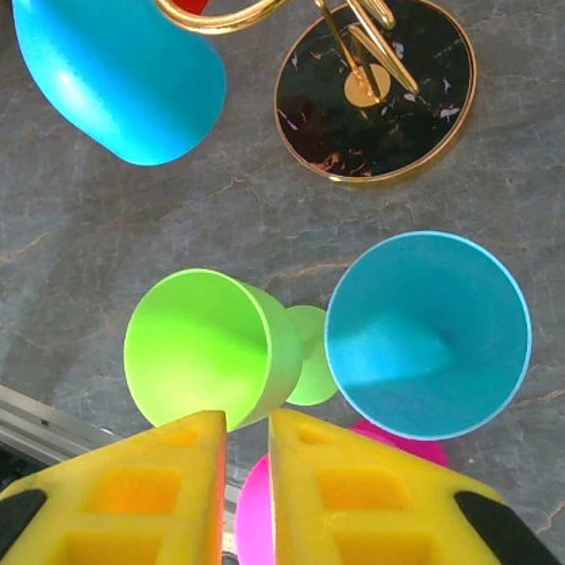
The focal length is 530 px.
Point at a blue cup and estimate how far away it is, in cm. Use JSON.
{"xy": [426, 318], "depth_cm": 30.8}
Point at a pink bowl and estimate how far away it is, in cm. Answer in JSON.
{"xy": [256, 544], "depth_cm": 22.5}
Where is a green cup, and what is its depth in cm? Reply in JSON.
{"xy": [212, 342], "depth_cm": 33.2}
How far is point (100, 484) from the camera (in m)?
0.069
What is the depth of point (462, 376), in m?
0.279
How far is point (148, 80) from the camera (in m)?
0.236
